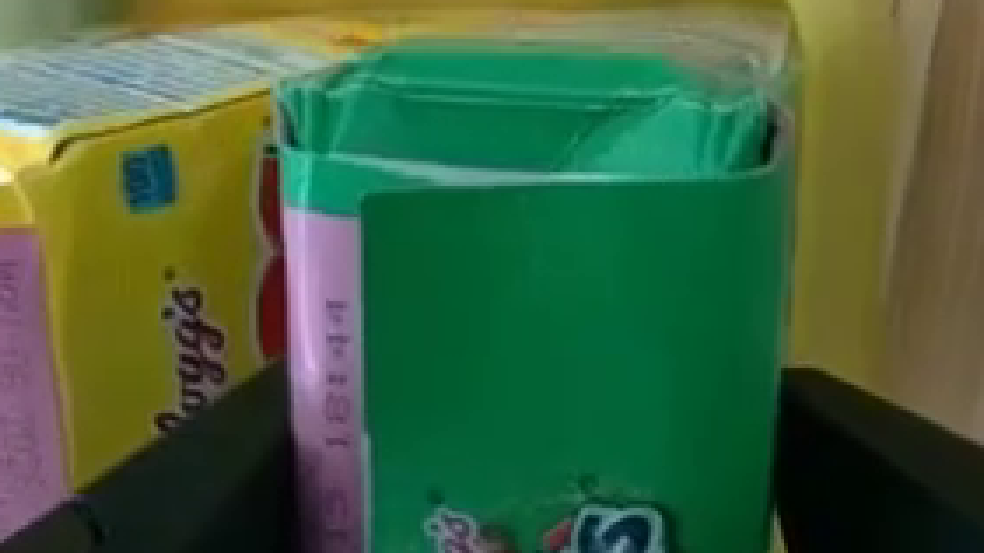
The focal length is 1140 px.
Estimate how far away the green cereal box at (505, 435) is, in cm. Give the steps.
Actual span ≈ 3.3 cm
Endpoints: (295, 435), (772, 435)
Span in the image = 772 − 295 = 477 px
Depth = focal length × actual span ÷ span in the image = 1140 × 3.3 ÷ 477 = 7.9 cm
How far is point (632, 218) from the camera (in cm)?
7.2
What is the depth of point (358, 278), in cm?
7.7
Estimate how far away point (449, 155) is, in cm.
7.6
